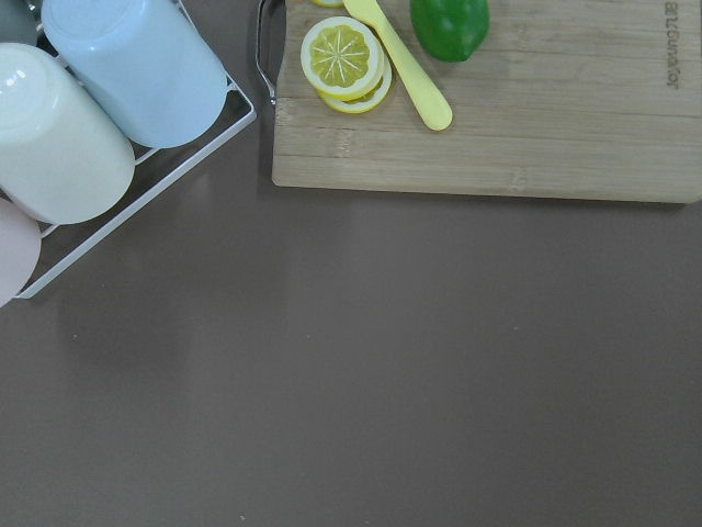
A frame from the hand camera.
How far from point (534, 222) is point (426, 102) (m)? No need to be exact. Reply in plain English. From point (426, 102) to point (534, 222) it is 0.13 m.
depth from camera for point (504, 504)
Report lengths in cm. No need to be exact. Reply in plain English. The range from the camera to point (504, 504) is 38 cm.
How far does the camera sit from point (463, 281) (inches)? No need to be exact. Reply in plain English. The z-distance from the camera to point (463, 281) is 16 in.
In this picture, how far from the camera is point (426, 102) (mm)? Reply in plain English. In camera coordinates, point (426, 102) has a depth of 380 mm.
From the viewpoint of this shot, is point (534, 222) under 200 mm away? no
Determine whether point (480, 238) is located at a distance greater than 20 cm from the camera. yes
